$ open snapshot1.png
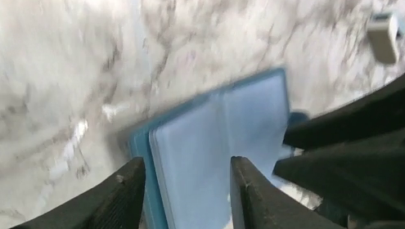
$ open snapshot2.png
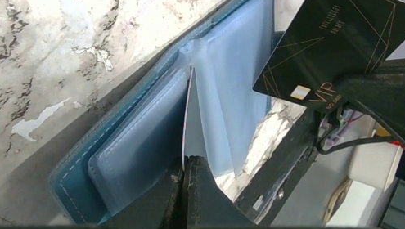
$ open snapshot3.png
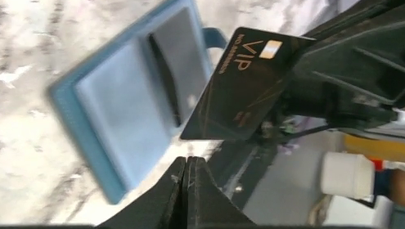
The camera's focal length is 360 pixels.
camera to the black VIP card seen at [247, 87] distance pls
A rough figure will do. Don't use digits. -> eight inches
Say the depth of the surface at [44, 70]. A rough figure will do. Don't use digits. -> eight inches
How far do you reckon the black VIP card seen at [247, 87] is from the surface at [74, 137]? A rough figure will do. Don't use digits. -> four inches
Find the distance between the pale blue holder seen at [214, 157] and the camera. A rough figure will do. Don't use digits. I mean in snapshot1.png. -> ten inches
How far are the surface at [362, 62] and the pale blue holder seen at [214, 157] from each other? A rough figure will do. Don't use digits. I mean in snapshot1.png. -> ten inches
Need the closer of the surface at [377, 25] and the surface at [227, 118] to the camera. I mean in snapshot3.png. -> the surface at [377, 25]
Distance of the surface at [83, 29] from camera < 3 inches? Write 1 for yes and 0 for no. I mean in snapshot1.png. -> 0
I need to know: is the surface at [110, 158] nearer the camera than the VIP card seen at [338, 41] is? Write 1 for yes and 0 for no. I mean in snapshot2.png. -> 1
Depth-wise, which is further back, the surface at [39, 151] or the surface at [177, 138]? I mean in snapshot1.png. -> the surface at [177, 138]
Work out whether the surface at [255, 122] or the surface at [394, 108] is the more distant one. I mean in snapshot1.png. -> the surface at [255, 122]
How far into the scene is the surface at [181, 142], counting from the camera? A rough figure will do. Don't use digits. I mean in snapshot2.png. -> six inches
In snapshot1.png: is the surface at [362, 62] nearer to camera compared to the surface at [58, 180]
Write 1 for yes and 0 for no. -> 0
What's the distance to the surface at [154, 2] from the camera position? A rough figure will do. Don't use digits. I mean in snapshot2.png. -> five inches
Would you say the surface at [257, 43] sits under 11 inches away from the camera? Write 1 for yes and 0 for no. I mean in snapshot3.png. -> 1
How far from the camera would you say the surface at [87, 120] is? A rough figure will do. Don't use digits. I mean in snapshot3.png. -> nine inches
